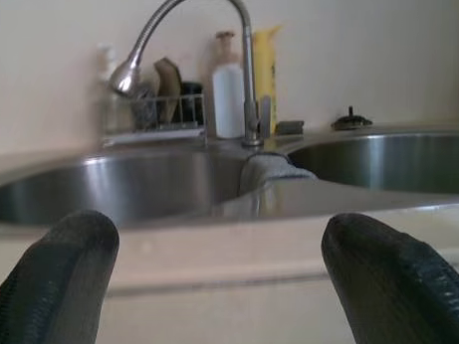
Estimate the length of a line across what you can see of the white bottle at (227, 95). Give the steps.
True size ≈ 18.9 cm
Opposite edges: (226, 32), (229, 137)
Apparent size = sqrt((229 - 226)^2 + (137 - 32)^2) = 105 px
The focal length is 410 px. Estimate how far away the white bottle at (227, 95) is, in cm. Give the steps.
Distance from the camera = focal length * true size / apparent size = 410 * 18.9 / 105 = 73.8 cm
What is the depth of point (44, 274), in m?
0.067
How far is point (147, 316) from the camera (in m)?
0.259
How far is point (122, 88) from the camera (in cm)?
54.1
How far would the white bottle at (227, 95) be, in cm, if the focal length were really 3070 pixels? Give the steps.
Distance from the camera = focal length * true size / apparent size = 3070 * 18.9 / 105 = 552.6 cm
